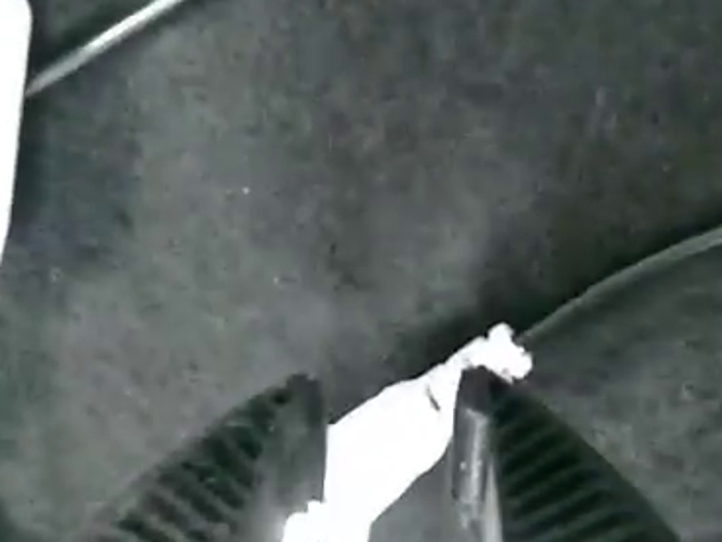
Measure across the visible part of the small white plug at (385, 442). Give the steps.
Physical span ~ 1.4 cm
Opposite edges: (351, 411), (421, 475)
Span in the image = sqrt((421 - 351)**2 + (475 - 411)**2) = 95 px
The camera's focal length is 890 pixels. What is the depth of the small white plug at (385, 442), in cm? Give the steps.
Distance = focal length * physical span / span in the image = 890 * 1.4 / 95 = 13.1 cm
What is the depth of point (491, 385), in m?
0.124
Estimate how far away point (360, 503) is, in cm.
13.4
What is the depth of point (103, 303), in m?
0.143
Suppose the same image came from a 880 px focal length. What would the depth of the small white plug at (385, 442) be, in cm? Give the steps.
Distance = focal length * physical span / span in the image = 880 * 1.4 / 95 = 13.0 cm
